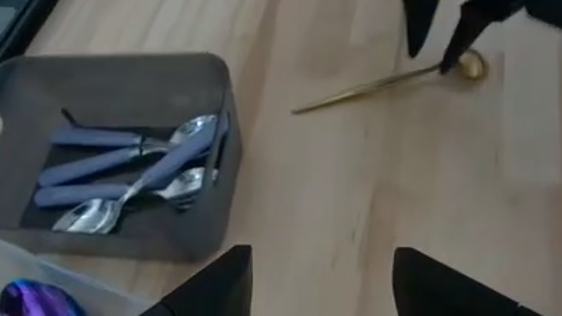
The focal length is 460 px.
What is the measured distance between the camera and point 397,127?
38.1 centimetres

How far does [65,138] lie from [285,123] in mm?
198

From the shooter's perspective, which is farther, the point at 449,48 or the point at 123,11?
the point at 123,11

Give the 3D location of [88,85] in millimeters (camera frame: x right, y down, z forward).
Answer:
(-159, -59, 384)

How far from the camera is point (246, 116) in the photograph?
41.0cm

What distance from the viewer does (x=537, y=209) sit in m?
0.33

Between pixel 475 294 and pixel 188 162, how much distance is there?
1.035 feet

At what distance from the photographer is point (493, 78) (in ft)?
1.30

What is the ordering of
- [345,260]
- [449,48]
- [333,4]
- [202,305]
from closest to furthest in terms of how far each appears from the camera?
[202,305]
[345,260]
[449,48]
[333,4]

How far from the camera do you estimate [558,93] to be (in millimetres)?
377

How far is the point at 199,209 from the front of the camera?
0.967 feet

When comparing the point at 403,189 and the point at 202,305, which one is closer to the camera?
the point at 202,305

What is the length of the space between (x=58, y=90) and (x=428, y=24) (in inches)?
12.31

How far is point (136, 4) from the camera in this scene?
518 mm

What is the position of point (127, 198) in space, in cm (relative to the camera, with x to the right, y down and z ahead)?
(-12.3, 3.3, 36.7)

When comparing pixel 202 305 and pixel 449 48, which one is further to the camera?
pixel 449 48

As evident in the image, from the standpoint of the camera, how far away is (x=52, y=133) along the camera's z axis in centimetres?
41.5

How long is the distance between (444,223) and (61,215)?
0.30 meters

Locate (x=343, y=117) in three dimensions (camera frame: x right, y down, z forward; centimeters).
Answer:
(5.4, -3.4, 39.4)

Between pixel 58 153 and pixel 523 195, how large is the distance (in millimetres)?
387

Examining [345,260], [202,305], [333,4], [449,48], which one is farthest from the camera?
[333,4]

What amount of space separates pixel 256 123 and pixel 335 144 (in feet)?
0.24

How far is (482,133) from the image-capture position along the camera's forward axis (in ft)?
1.20
